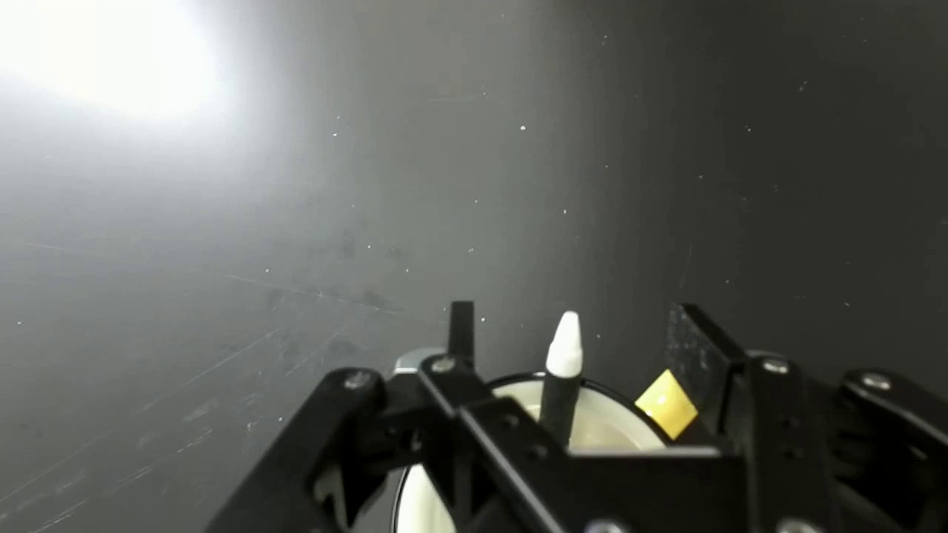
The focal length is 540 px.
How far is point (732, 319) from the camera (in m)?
0.251
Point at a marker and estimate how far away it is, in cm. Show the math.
Position in the image: (564, 356)
Edges: (544, 375), (580, 380)
Size in the image = sqrt((580 - 544)**2 + (380 - 375)**2) = 36 px
Actual size ~ 1.1 cm
Depth = focal length * actual size / size in the image = 540 * 1.1 / 36 = 16.5 cm
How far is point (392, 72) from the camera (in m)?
0.350
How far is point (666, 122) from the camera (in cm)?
29.2
